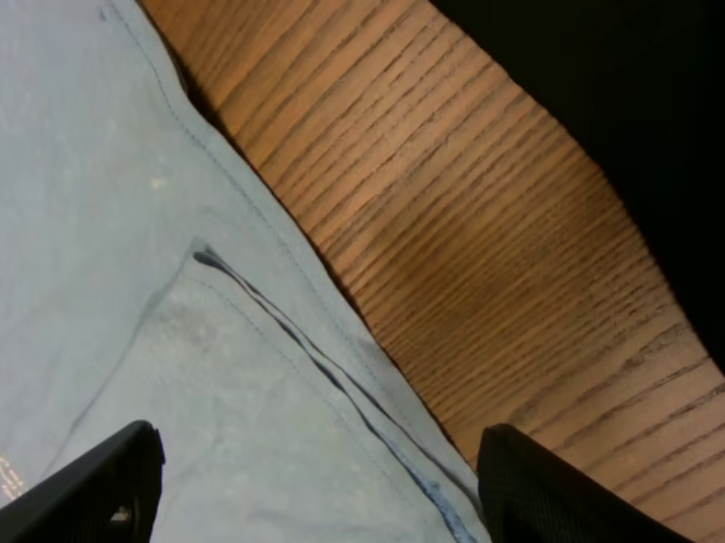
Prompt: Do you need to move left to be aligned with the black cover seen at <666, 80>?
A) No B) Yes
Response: A

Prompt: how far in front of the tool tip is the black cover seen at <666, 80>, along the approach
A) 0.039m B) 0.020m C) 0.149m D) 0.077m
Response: D

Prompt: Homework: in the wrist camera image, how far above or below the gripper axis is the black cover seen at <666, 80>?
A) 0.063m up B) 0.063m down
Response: A

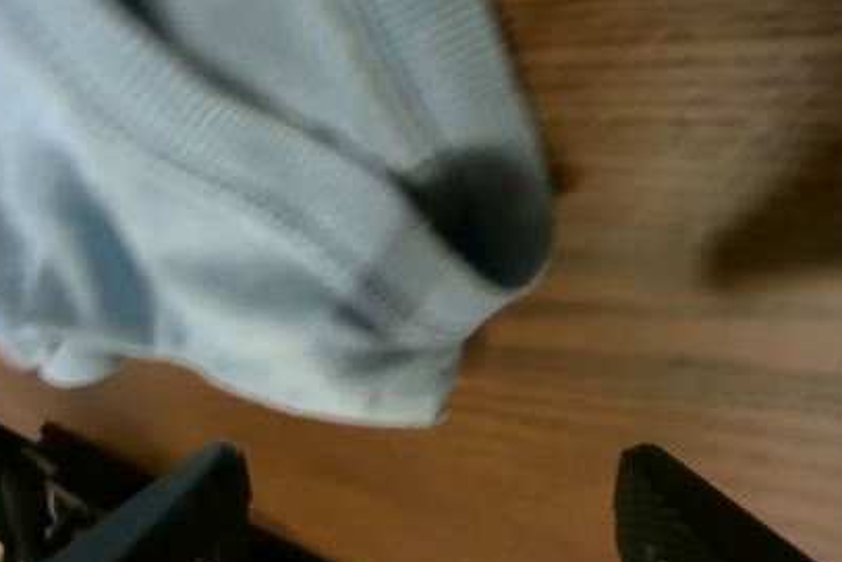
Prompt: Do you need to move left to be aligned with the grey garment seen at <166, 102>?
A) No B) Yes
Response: B

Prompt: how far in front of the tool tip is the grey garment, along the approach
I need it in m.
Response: 0.020m

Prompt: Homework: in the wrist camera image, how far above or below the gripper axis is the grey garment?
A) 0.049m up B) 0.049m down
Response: A

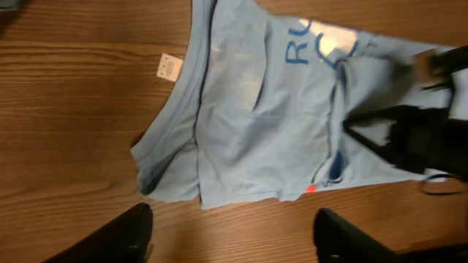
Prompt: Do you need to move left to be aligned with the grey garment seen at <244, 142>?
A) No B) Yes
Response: A

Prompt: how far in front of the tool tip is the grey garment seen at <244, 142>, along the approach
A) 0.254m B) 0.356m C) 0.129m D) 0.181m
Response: D

